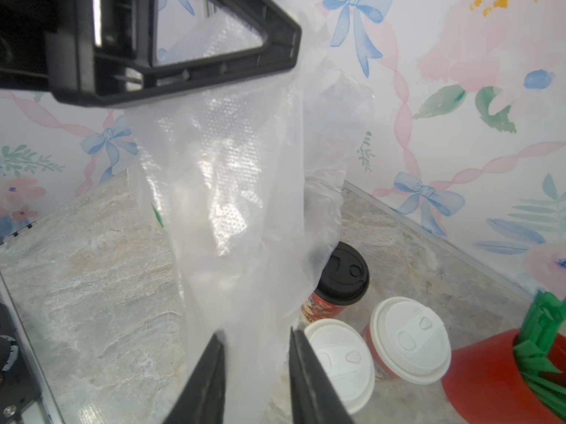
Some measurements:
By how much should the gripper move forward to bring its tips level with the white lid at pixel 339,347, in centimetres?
12.5 centimetres
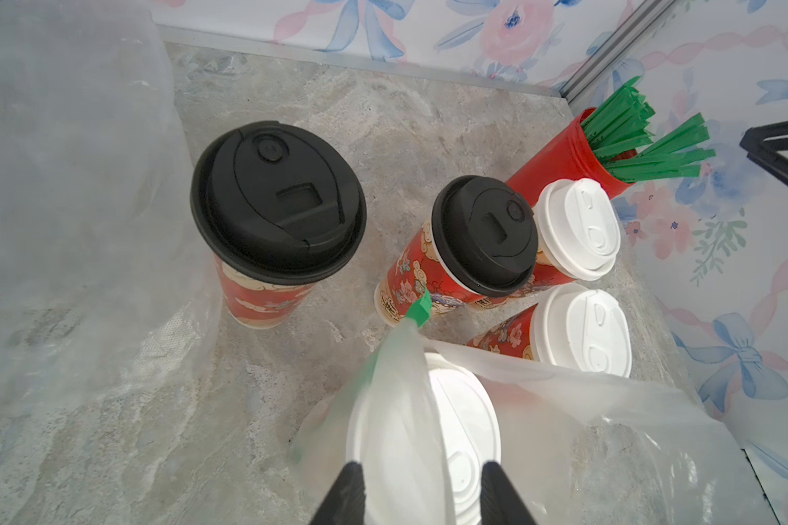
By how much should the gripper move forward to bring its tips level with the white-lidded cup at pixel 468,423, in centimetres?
7.6 centimetres
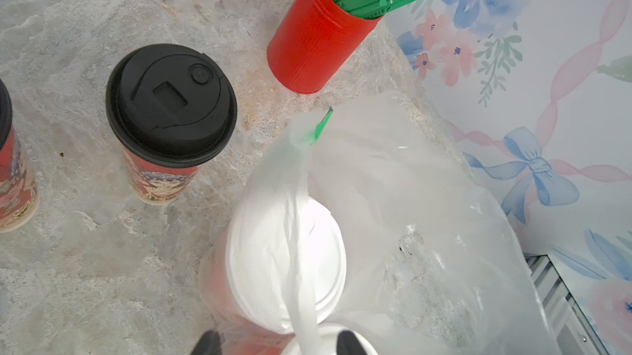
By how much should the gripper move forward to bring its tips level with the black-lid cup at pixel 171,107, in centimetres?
14.8 centimetres
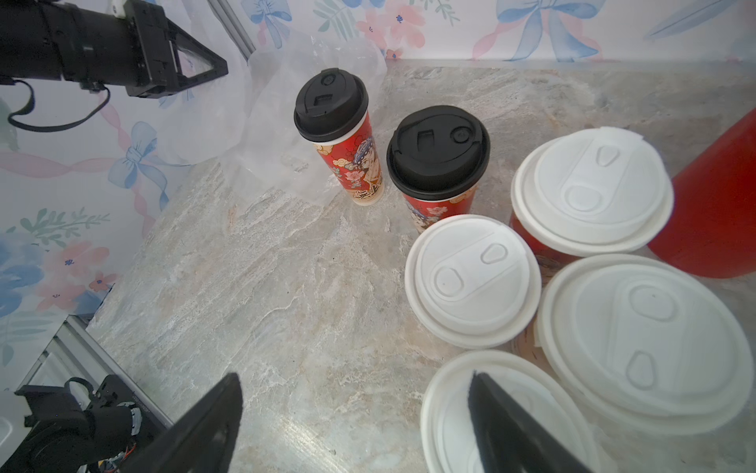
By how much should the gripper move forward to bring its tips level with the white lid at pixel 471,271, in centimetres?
8.8 centimetres
